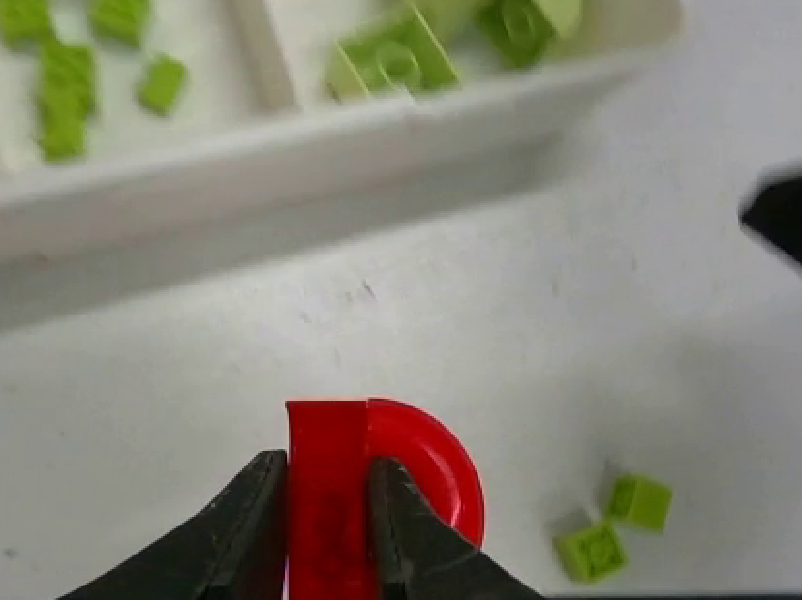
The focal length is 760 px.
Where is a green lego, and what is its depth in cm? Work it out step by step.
Location: (398, 53)
Opposite edges: (336, 94), (436, 42)
Apparent span = √((436 - 336)² + (94 - 42)²) = 113 px
Real span ≈ 3.7 cm
Distance = focal length · real span / apparent span = 760 · 3.7 / 113 = 24.9 cm
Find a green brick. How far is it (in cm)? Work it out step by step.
Location: (640, 498)
Opposite edges: (614, 493), (668, 511)
Apparent span = √((668 - 614)² + (511 - 493)²) = 57 px
Real span ≈ 2.0 cm
Distance = focal length · real span / apparent span = 760 · 2.0 / 57 = 26.7 cm
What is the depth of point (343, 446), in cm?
13.9
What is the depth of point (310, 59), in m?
0.266
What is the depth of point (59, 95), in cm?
23.1
